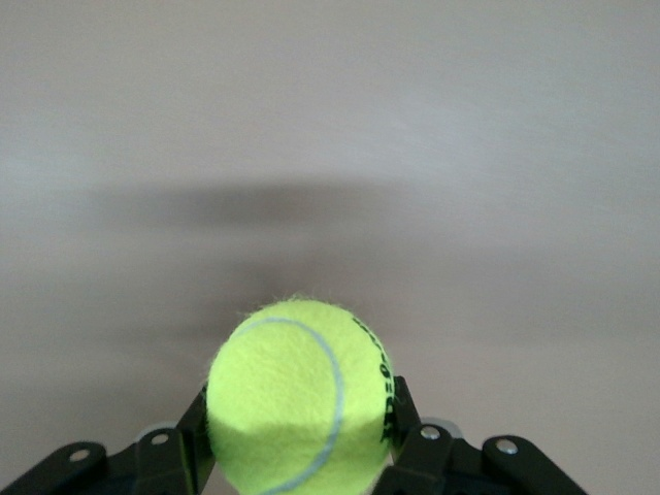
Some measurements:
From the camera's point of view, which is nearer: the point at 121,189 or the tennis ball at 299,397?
tennis ball at 299,397

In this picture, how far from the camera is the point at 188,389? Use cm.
30.0

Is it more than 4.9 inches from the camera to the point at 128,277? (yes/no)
Yes.

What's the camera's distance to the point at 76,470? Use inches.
3.8

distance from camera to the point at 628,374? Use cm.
28.4

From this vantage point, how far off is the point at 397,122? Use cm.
25.8

